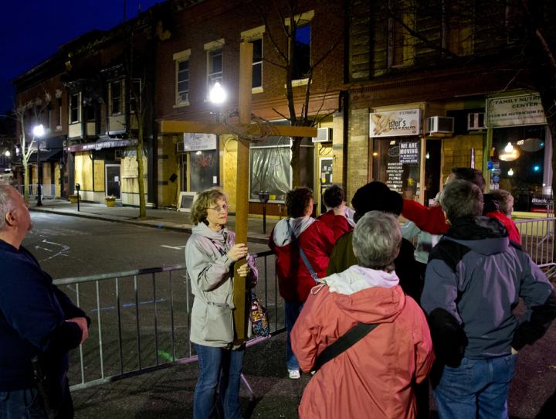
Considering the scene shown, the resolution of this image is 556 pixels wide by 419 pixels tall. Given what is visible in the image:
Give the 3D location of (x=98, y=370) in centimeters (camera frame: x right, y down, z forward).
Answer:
(-188, 168, 480)

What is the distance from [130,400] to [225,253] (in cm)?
179

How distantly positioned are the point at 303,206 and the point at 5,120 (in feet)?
244

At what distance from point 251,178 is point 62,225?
25.9 ft

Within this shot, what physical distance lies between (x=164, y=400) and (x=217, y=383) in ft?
3.55

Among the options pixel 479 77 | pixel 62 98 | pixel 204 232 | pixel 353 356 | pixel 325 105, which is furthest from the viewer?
pixel 62 98

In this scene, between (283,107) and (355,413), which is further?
(283,107)

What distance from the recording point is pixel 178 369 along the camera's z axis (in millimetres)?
4730

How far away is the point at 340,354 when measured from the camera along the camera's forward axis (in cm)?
213

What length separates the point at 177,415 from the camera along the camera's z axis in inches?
151

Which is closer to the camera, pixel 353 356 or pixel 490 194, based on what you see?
pixel 353 356

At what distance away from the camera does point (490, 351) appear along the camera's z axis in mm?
2631

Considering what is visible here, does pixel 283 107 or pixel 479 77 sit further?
pixel 283 107

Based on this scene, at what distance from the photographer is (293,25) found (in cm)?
1328

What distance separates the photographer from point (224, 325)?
3242mm

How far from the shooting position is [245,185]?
319cm

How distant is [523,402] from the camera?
4.06 m

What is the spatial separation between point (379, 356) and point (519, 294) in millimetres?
1199

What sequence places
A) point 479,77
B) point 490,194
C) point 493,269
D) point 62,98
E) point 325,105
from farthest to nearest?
1. point 62,98
2. point 325,105
3. point 479,77
4. point 490,194
5. point 493,269

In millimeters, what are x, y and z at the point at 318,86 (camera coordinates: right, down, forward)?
(1494, -4540, 16922)

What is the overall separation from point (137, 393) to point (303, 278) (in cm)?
185

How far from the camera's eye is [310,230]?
4.21 meters

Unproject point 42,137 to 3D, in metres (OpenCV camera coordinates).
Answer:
(-17.71, -5.42, 34.47)
